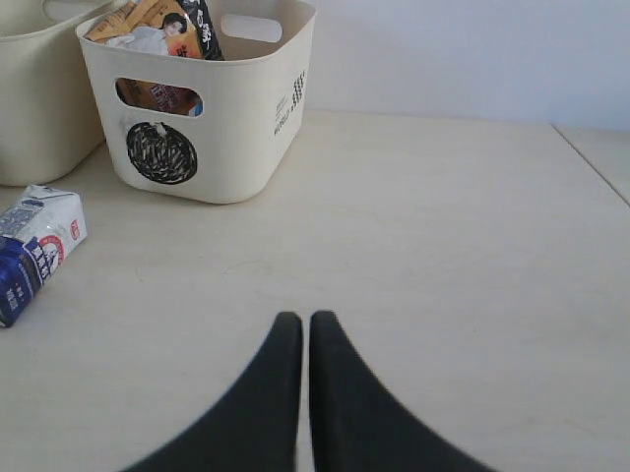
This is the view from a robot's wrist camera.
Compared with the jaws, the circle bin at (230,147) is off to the left.
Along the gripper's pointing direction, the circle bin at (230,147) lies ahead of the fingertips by 12.4 inches.
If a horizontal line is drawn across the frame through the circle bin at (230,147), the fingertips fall below it.
